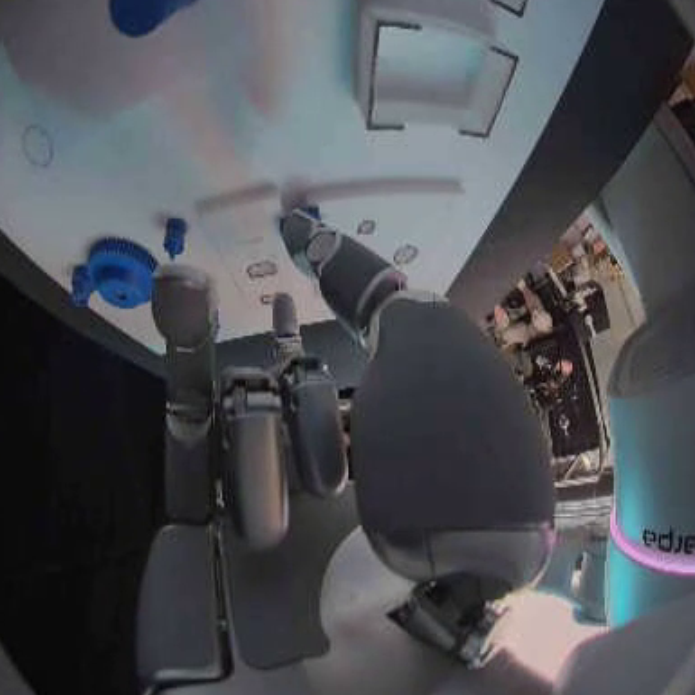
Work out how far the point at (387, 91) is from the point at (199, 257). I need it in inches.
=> I get 6.1 inches.
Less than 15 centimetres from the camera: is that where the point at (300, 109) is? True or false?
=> true
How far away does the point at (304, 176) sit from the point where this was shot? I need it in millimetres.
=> Close to 131 millimetres.
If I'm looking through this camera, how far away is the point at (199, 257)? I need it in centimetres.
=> Close to 16.0 centimetres.
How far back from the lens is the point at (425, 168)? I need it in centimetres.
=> Depth: 14.0 centimetres.
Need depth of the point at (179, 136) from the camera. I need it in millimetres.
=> Estimated at 86 millimetres.
